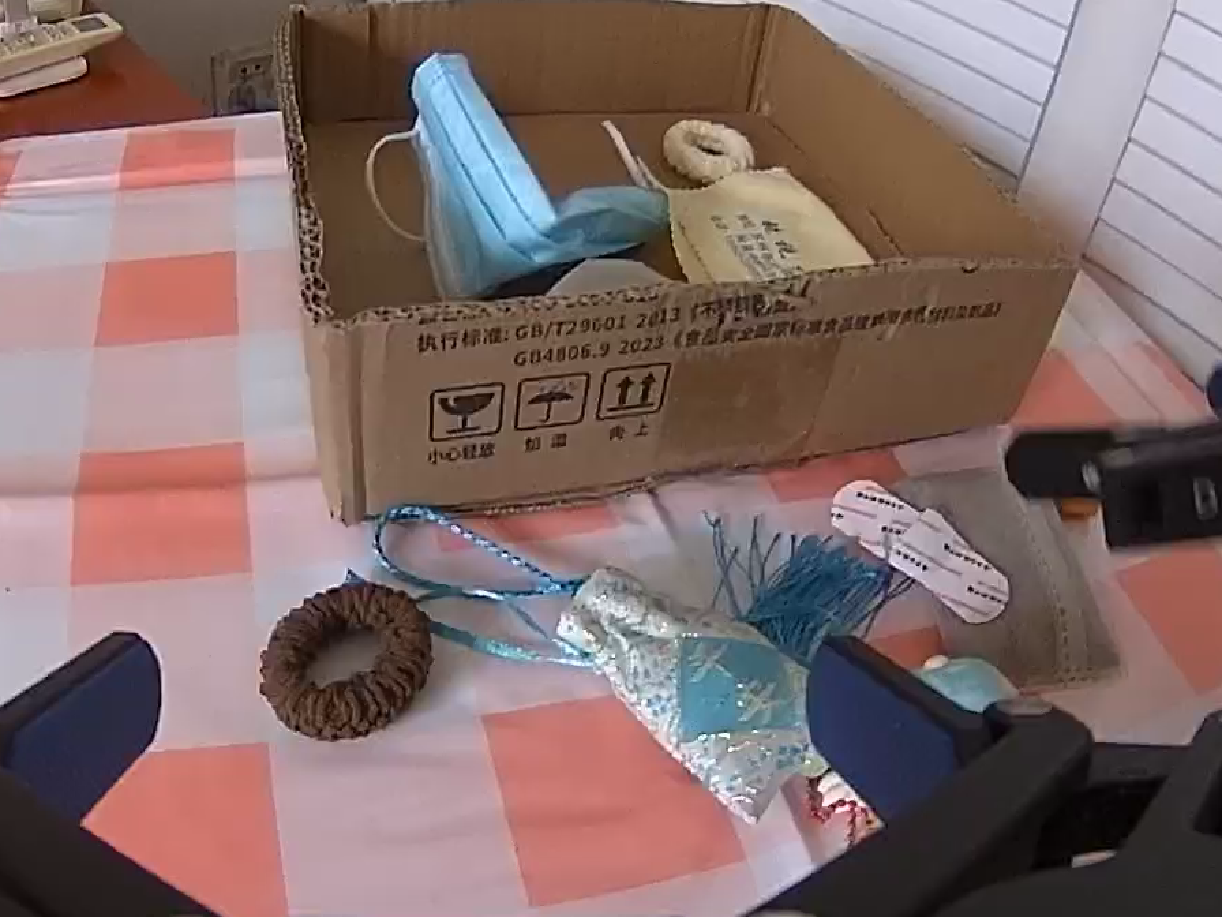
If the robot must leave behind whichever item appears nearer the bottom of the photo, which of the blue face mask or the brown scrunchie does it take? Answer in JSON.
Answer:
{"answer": "the blue face mask"}
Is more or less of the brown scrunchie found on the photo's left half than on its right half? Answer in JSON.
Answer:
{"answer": "more"}
